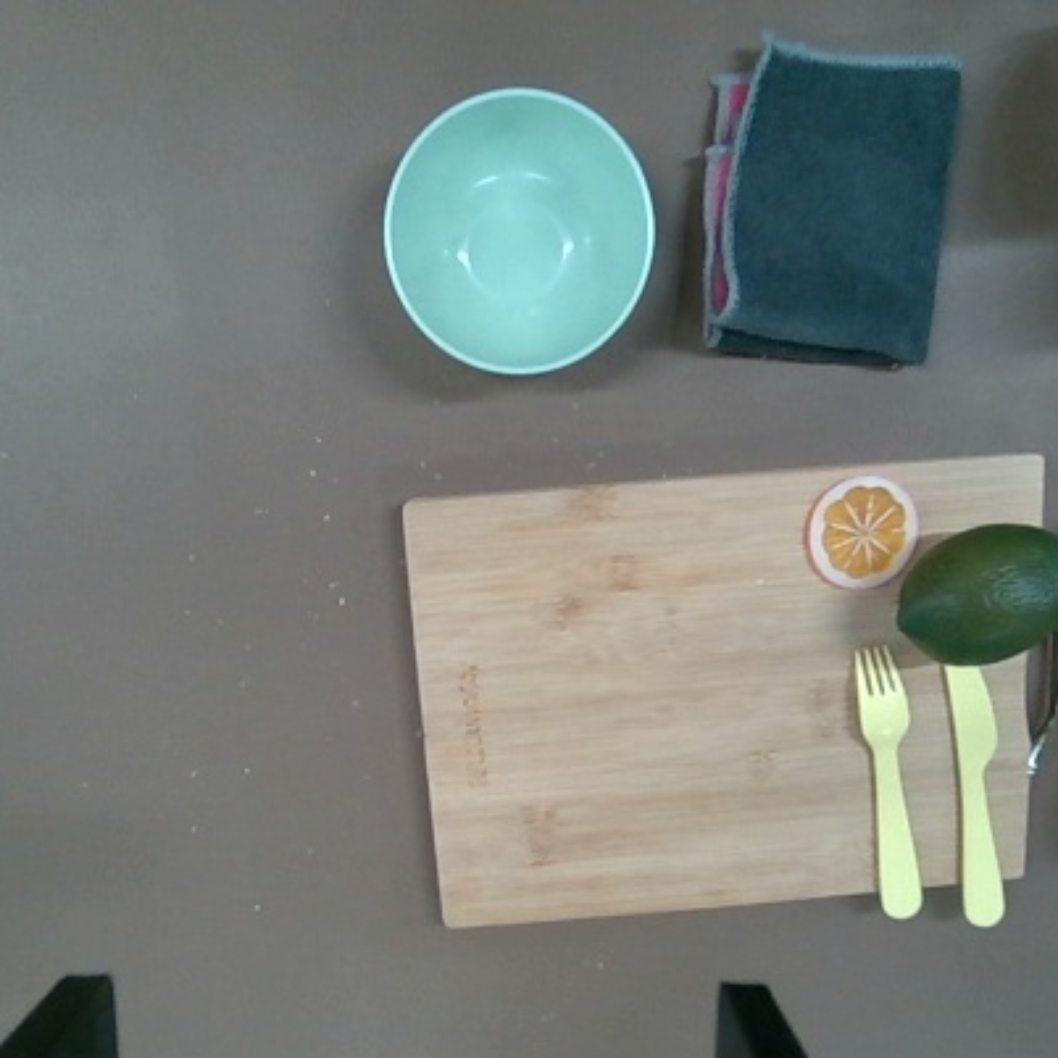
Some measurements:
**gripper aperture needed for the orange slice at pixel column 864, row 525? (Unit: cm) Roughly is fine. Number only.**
6

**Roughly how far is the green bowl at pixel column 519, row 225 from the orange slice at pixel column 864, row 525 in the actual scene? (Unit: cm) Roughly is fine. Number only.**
23

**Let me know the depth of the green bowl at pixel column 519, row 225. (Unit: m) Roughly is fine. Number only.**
0.49

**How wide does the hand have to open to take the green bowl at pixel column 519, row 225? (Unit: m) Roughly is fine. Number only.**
0.12

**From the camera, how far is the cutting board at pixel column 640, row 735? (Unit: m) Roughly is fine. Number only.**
0.55

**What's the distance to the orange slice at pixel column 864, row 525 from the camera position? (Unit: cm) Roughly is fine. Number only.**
52

